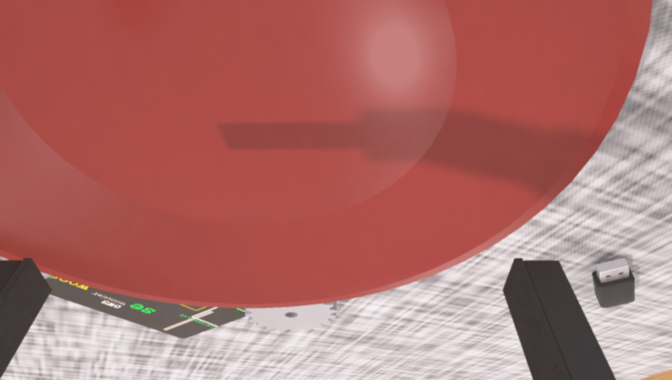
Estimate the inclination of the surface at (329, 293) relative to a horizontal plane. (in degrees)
38
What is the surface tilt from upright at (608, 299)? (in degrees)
90
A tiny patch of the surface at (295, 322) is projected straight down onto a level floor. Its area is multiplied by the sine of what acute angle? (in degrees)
90
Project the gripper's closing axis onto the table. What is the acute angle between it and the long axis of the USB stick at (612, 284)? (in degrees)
63
